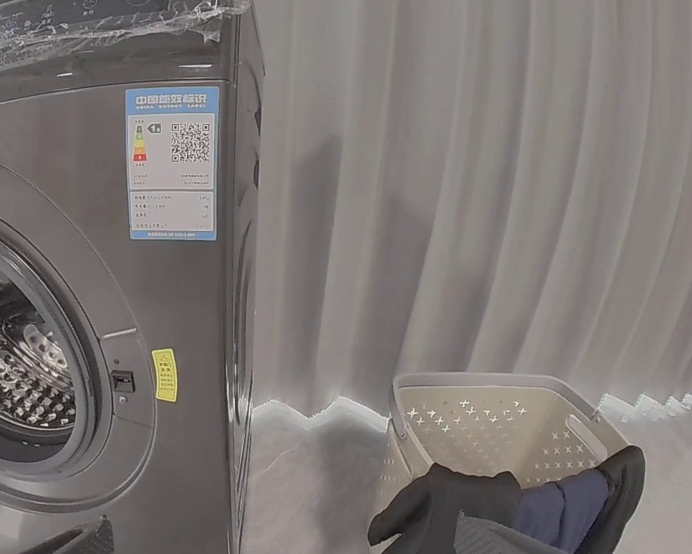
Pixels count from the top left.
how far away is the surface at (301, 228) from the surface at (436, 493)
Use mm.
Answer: Approx. 637mm
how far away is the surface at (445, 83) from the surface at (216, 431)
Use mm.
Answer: Approx. 808mm
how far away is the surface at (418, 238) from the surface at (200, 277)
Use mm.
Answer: Approx. 674mm
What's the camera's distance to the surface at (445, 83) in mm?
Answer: Approx. 771mm
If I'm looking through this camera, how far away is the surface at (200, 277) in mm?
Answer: Approx. 268mm
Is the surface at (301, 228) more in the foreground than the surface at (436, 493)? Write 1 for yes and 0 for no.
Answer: 0
